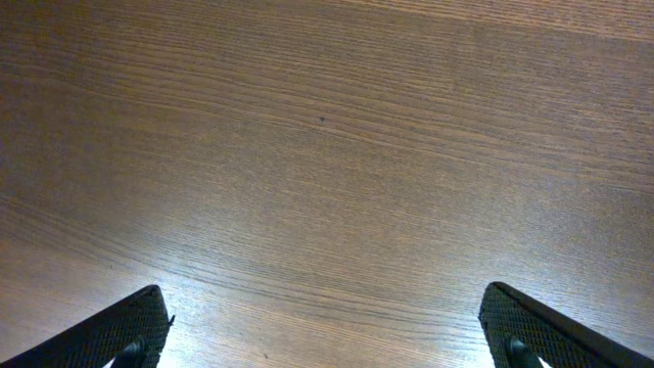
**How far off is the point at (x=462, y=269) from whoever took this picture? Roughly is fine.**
29 cm

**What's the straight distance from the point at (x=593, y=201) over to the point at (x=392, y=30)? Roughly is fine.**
21 cm

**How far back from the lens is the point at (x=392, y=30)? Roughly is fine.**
26 cm

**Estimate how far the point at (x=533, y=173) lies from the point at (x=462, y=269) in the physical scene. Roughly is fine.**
10 cm

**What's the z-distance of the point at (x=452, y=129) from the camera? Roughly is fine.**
27 cm

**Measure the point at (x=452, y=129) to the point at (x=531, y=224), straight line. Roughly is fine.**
10 cm

